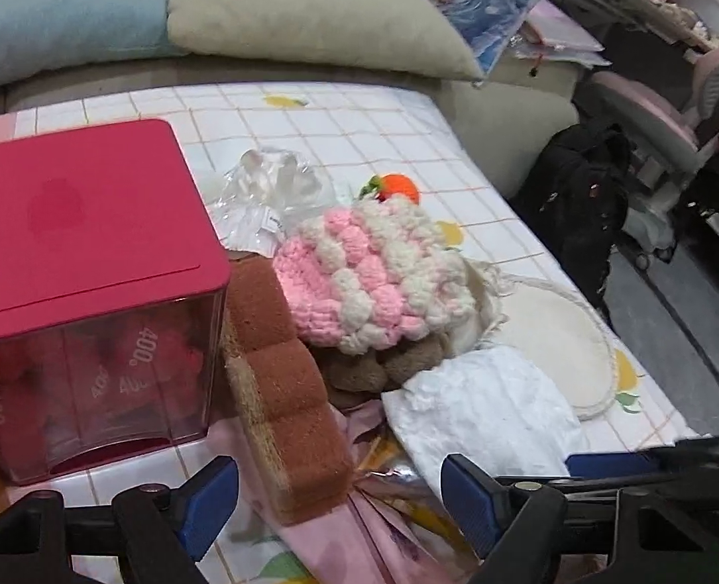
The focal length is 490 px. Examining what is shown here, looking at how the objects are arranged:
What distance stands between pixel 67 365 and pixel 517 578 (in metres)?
0.157

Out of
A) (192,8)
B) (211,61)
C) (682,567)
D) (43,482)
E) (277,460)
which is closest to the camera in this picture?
(682,567)

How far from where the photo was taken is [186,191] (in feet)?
0.596

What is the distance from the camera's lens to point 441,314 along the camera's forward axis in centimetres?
23.1

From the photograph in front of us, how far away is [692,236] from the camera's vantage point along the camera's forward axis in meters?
1.666

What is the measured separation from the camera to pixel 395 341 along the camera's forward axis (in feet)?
0.781

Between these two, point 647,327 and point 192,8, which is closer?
point 192,8

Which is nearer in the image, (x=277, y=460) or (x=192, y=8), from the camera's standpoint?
(x=277, y=460)

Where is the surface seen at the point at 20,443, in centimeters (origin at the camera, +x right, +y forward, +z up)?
(-14.3, 16.4, -6.0)

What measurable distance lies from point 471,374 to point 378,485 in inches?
2.76

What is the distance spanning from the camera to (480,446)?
0.698ft

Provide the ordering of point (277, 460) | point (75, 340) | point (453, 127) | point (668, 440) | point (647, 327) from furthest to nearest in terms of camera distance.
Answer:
point (647, 327)
point (453, 127)
point (668, 440)
point (277, 460)
point (75, 340)

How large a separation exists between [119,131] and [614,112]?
139.2cm

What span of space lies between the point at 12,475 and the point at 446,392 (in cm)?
21.0

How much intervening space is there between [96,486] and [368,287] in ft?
0.540

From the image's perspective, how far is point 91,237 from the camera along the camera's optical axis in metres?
0.153

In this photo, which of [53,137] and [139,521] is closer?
[139,521]

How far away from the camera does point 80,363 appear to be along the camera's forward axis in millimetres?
155

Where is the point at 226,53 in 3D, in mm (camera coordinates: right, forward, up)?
(-143, 492, 271)

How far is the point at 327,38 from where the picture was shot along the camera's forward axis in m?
0.529

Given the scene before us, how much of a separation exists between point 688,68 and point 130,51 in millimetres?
1828

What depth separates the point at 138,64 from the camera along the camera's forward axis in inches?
18.82

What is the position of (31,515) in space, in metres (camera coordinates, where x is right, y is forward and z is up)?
(-0.064, 0.072, -0.042)
